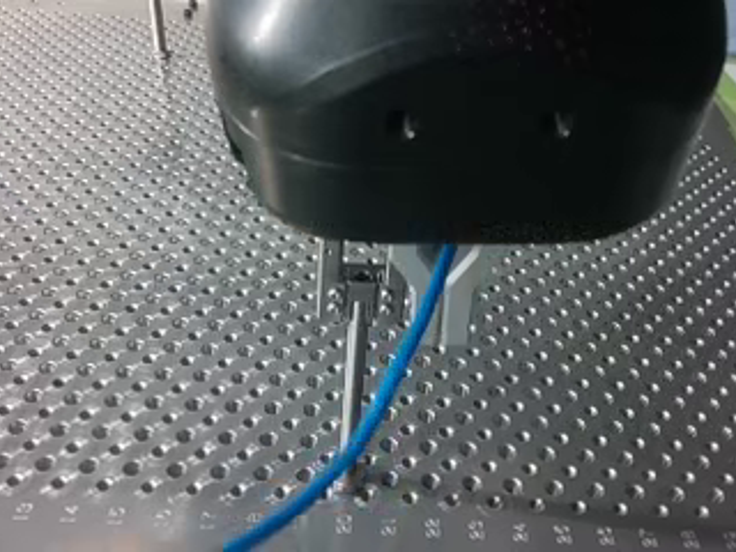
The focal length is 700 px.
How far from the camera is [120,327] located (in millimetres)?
400

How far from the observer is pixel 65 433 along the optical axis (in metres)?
0.341

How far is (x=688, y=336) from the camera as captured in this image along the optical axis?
42.5 cm

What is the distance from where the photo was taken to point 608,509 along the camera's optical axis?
325mm

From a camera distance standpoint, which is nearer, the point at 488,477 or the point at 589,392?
the point at 488,477

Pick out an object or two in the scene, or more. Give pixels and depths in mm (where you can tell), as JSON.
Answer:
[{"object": "thin post", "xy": [353, 380], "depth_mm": 286}, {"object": "clip", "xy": [362, 281], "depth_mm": 253}, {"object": "blue cable", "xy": [399, 369]}]

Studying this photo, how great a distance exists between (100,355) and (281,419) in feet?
0.357

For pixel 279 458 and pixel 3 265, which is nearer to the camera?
pixel 279 458

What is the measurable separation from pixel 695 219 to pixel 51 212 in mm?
468

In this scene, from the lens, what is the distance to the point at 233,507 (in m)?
0.314

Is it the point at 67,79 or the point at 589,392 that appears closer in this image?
the point at 589,392

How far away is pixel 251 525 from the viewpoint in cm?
30.8

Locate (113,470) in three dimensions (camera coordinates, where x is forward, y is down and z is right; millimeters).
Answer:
(326, 90, -118)

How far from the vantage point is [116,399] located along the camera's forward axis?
14.24 inches

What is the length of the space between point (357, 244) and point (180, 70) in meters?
0.316

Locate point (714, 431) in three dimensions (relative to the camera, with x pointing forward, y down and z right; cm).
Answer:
(36.7, 8.3, 18.5)

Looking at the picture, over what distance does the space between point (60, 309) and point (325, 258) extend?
0.231m

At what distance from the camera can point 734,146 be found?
636 mm
